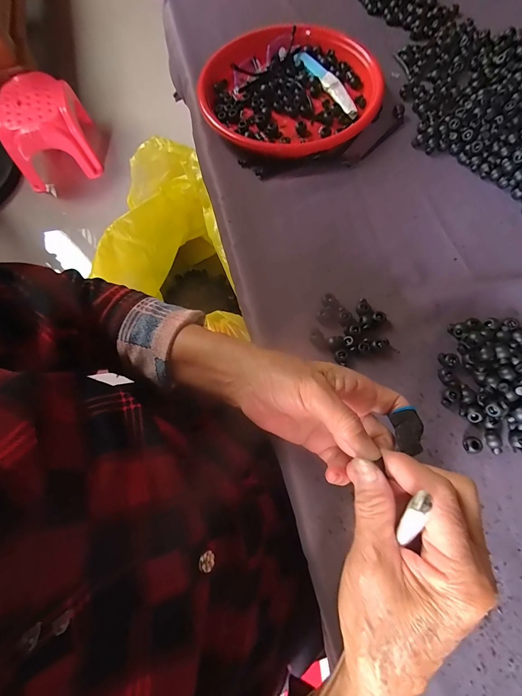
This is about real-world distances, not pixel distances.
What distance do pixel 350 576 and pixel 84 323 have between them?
278mm

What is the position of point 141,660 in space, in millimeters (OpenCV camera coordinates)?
(-66, 173, 173)

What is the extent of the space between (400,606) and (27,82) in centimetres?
156.1

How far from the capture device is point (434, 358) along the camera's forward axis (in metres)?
0.33

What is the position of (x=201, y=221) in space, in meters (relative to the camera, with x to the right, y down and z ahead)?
(-0.119, -0.253, 0.623)

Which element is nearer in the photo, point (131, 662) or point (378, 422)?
point (131, 662)

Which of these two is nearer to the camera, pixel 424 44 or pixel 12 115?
pixel 424 44

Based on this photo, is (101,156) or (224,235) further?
(101,156)

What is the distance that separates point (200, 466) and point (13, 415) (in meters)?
0.14

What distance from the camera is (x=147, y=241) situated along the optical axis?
567 mm

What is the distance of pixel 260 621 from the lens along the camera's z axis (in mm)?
270

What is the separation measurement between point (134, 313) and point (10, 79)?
133.8cm

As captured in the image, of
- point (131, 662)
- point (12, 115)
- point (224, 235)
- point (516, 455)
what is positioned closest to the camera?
point (131, 662)

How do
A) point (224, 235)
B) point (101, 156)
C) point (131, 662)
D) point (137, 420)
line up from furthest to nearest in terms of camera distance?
point (101, 156)
point (224, 235)
point (137, 420)
point (131, 662)

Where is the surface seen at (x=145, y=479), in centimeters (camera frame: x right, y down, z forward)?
(-7.7, 8.8, 21.0)

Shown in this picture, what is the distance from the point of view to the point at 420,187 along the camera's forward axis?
413mm

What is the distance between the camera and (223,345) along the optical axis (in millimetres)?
262

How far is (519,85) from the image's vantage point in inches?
16.30

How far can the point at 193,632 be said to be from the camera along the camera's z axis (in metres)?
0.20

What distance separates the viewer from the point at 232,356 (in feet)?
0.82

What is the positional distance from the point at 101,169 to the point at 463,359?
131.4 cm

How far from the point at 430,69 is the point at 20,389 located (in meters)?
0.68

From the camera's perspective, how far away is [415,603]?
0.507ft
